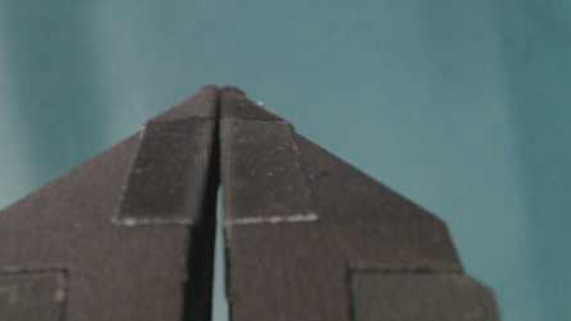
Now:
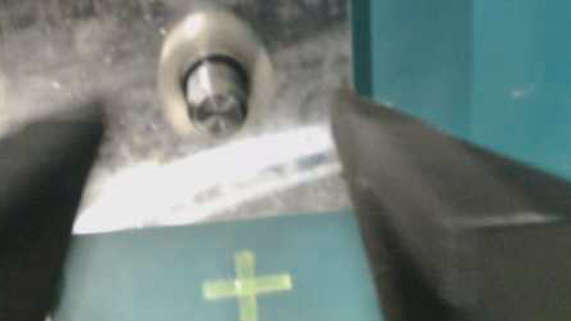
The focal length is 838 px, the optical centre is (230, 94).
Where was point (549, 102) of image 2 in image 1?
out of view
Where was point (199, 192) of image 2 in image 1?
out of view
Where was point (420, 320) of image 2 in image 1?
on the gripper
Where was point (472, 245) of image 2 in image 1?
on the gripper
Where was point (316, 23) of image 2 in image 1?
out of view
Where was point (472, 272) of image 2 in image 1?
on the gripper
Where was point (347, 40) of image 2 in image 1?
out of view
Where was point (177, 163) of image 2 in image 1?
out of view
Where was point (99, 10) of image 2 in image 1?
out of view
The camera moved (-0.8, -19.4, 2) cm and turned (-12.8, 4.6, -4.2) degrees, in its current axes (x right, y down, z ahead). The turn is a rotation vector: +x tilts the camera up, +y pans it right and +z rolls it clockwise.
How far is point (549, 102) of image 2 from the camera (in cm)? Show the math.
Same point in image 1: out of view, so can't triangulate
Estimated depth ≈ 24.3 cm
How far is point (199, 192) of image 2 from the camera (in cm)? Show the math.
Same point in image 1: out of view, so can't triangulate
Estimated depth ≈ 22.0 cm
